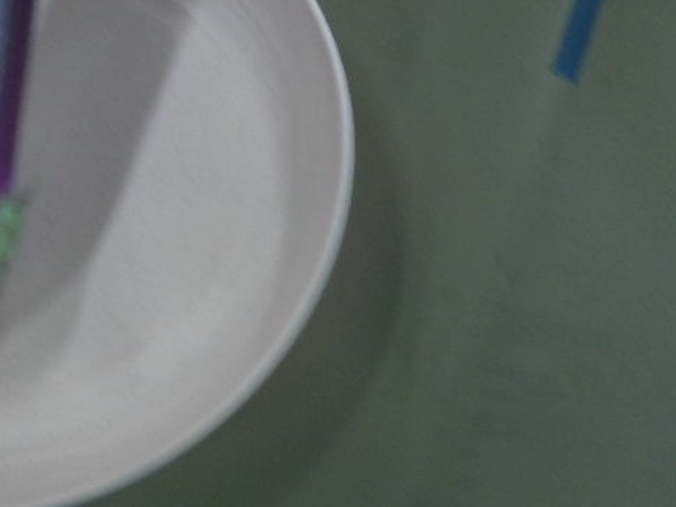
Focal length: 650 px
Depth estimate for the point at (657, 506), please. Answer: 0.222 metres
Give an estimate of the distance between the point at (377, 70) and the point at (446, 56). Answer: 0.026 metres
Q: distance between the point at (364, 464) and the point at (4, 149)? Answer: 0.153 metres
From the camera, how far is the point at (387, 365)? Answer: 0.227 metres
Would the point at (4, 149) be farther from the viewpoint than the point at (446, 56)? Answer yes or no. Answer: no
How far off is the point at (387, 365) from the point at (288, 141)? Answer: 0.084 metres
